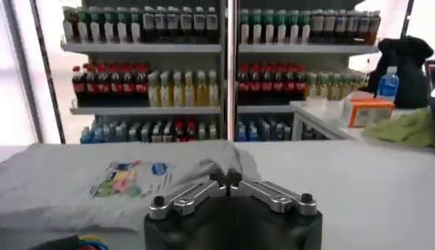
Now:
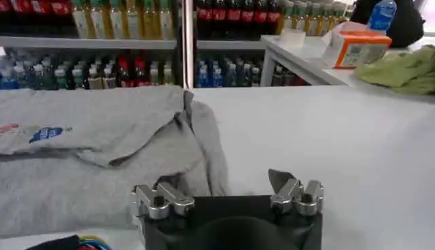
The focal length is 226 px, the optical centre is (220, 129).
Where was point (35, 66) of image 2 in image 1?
[116, 128]
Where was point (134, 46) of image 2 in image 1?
[189, 112]
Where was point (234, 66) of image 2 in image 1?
[268, 126]
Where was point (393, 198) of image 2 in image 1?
[369, 207]
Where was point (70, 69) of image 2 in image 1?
[139, 129]
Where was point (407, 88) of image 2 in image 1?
[408, 142]
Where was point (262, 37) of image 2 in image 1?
[290, 102]
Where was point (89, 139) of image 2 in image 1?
[181, 170]
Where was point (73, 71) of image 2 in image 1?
[142, 131]
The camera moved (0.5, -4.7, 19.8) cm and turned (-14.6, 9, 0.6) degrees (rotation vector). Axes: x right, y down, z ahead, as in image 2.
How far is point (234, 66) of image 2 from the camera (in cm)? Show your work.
Match in image 1: (268, 126)
Lens distortion: small
With the camera's turn undone = (268, 126) rotated by (14.6, -9, -0.6) degrees = (232, 67)
Shift in x = 232 − 234 = -2 px, too small to triangulate
Depth by eye ≈ 121.9 cm
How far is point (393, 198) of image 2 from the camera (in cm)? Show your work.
Match in image 1: (369, 207)
Lens distortion: small
With the camera's turn undone = (369, 207) rotated by (14.6, -9, -0.6) degrees = (317, 142)
Shift in x = 317 − 393 = -76 px
Pixels from centre = 317 − 220 = 97 px
Depth = (focal length × move right − pixels from centre × move ahead) / shift = (226 × 0.5 − 97 × 19.8) / (-76) = (113 − 1920.6) / (-76) = -1807.6 / (-76) = 23.8 cm
